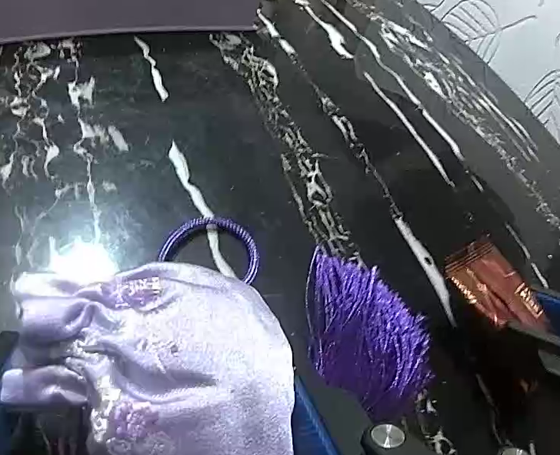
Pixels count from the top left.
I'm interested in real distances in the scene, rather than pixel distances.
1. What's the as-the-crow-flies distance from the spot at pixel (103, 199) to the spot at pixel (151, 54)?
My estimate is 11.6 centimeters.
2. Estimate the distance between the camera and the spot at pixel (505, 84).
It's 42.2 centimeters away.
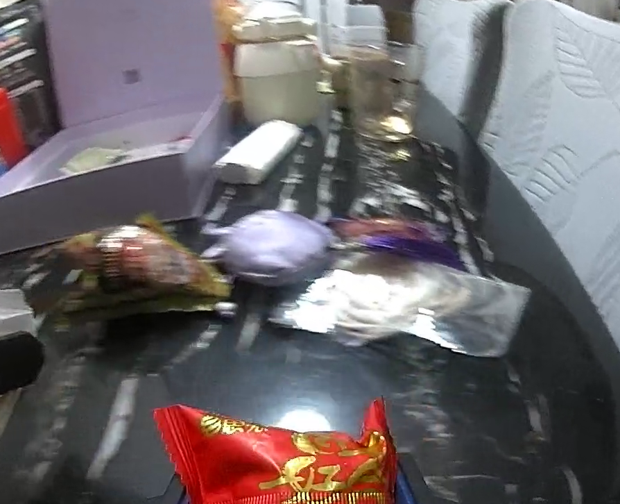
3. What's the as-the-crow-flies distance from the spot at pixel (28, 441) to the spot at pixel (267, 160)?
My estimate is 30.6 centimeters.
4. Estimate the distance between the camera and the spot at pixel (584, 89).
It's 34.5 centimeters away.
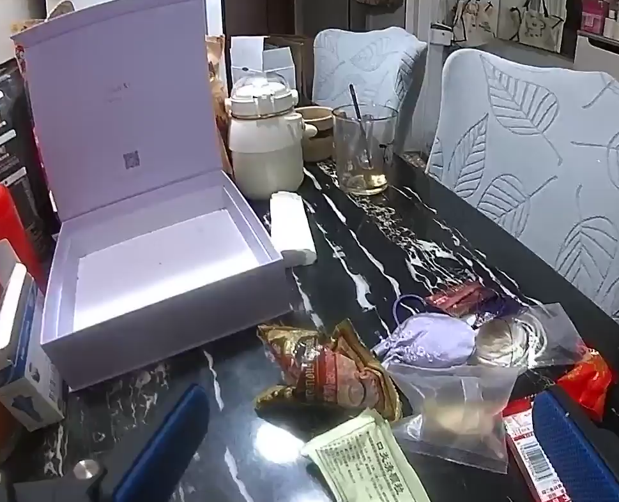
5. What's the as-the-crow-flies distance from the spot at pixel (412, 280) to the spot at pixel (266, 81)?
My estimate is 29.9 centimeters.
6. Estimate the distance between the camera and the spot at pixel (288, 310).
It's 34.9 centimeters away.
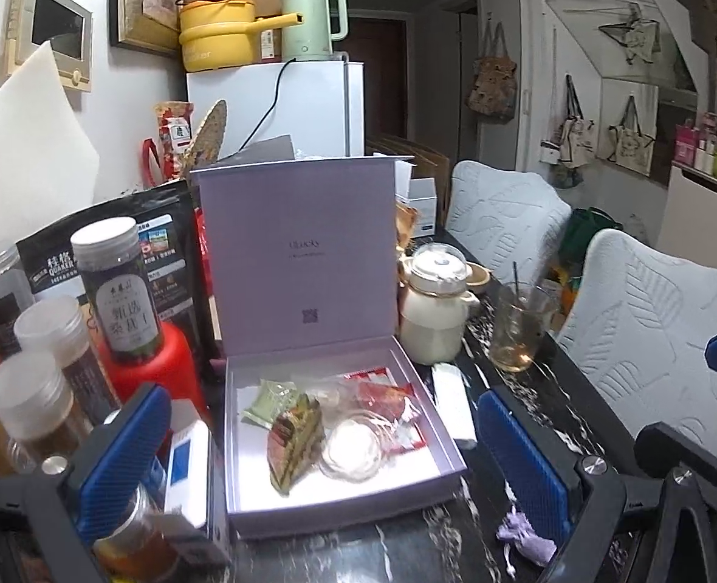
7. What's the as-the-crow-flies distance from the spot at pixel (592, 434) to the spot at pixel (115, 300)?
My estimate is 55.2 centimeters.
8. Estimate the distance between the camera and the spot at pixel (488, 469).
It's 37.0 centimeters away.
